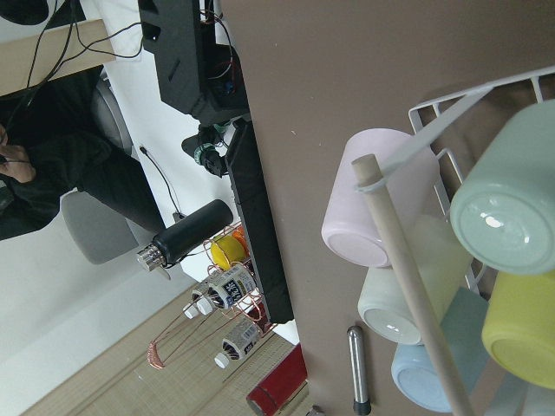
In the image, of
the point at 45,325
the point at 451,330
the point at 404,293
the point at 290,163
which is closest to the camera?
the point at 404,293

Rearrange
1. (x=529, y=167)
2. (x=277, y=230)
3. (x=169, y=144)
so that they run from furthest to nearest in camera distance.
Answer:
(x=169, y=144)
(x=277, y=230)
(x=529, y=167)

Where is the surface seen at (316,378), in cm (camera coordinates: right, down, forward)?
(7.8, 34.4, 82.6)

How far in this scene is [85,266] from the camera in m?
2.436

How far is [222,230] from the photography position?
37.53 inches

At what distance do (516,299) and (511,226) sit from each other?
0.062 m

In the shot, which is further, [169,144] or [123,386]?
[123,386]

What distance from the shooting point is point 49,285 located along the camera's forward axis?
2.316 meters

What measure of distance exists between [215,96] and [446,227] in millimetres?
377

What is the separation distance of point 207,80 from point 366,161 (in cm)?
45.2

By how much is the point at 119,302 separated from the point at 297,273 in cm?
227.5

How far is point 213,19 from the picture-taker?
0.587 metres

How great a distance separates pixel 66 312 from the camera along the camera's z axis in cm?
240.5

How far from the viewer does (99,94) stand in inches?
50.34

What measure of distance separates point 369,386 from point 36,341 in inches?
89.55

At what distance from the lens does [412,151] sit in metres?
0.243

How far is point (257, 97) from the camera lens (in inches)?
20.55

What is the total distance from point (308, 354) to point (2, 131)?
1.010 meters

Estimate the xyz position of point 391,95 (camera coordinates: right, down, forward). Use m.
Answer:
(0.108, -0.110, 0.385)

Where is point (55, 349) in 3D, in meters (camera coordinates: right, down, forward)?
(-1.317, 0.827, 2.385)

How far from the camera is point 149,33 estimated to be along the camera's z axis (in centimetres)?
58.4

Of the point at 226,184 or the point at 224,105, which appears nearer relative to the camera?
the point at 224,105

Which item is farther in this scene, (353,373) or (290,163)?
(353,373)
